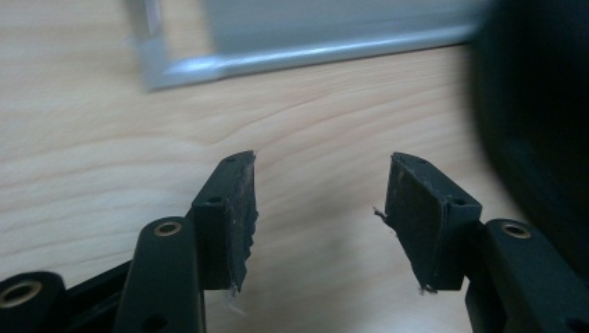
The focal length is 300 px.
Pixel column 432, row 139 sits 0.150 metres from the camera.
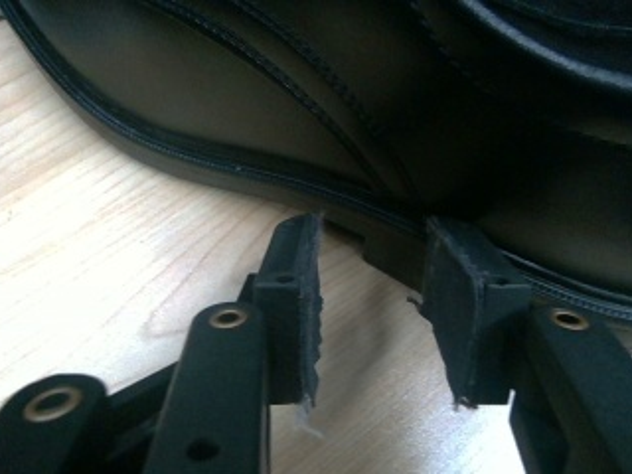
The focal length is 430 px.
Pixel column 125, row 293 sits 0.129 metres from the camera.
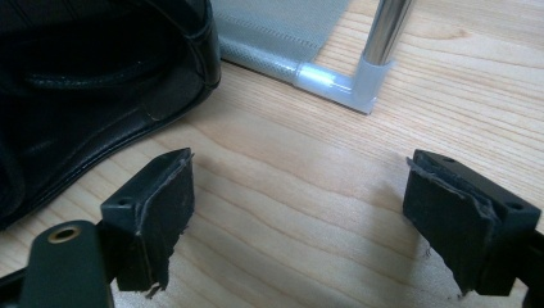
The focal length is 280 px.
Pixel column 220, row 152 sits 0.115 metres from the camera.
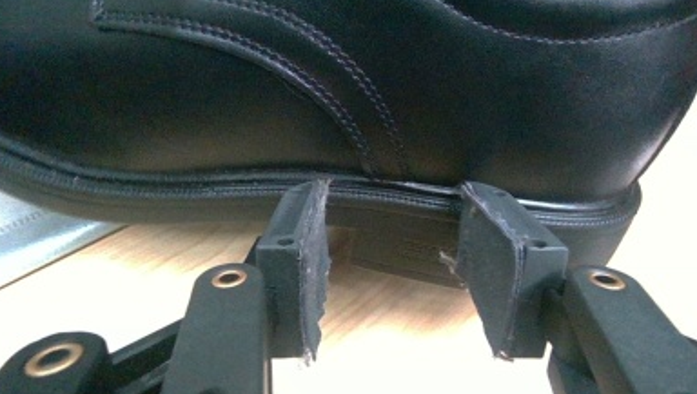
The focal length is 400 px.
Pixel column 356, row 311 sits 0.166 metres from the camera.
